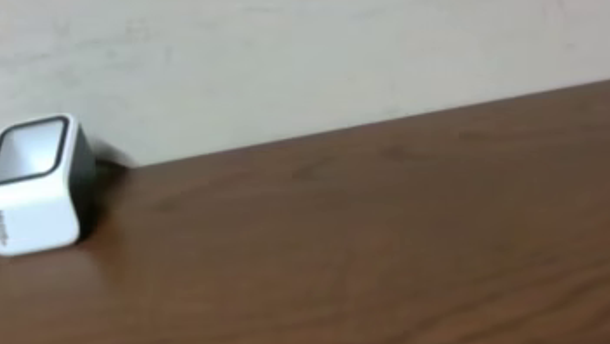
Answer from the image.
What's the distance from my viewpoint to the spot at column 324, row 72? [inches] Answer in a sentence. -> I'd estimate 23.1 inches.
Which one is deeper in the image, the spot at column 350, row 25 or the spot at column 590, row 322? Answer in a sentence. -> I think the spot at column 350, row 25.
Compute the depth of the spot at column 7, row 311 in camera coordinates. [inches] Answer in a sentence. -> I'd say 16.4 inches.
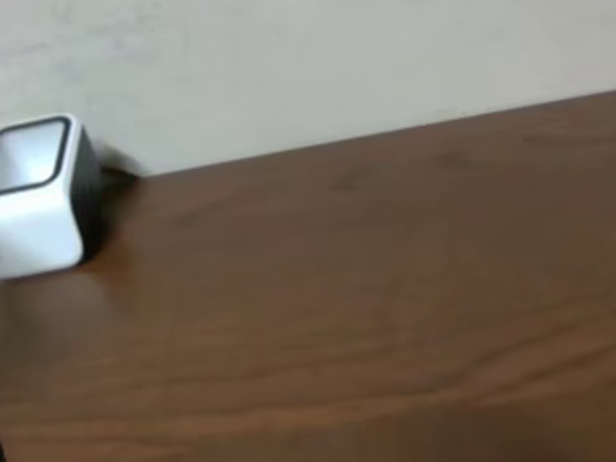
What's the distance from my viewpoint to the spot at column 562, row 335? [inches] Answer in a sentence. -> I'd estimate 13.2 inches.
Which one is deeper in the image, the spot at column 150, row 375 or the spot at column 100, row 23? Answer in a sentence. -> I think the spot at column 100, row 23.
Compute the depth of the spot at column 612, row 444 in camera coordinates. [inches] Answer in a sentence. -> I'd say 10.8 inches.
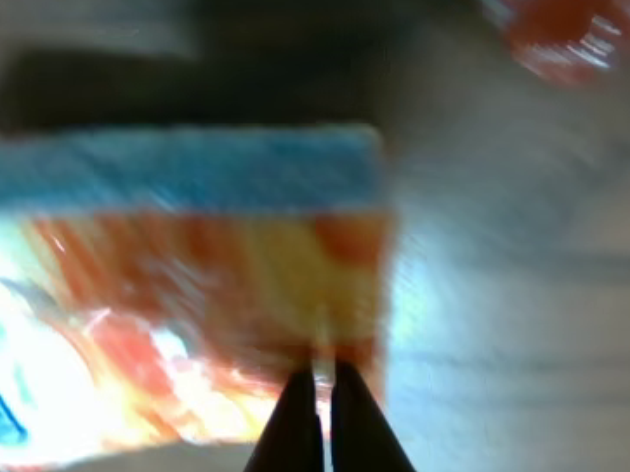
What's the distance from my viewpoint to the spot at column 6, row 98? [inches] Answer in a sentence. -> I'd estimate 3.9 inches.
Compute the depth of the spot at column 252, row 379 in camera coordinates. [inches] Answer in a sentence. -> I'd say 3.8 inches.
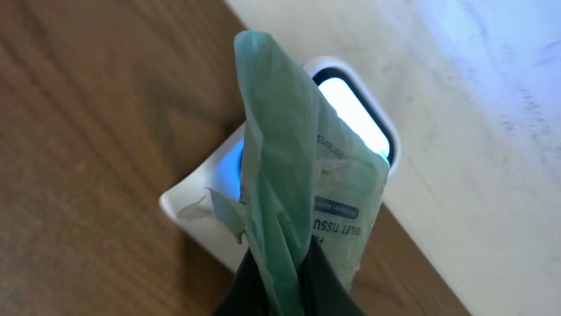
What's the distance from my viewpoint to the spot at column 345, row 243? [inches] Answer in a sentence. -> I'd estimate 4.5 inches.
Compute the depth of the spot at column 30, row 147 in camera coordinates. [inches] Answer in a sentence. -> I'd say 5.7 inches.
